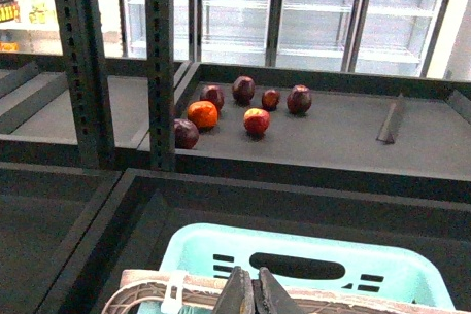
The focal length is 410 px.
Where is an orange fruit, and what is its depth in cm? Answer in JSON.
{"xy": [202, 112], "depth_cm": 120.1}
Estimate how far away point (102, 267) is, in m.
0.674
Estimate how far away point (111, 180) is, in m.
0.831
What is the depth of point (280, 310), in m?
0.083
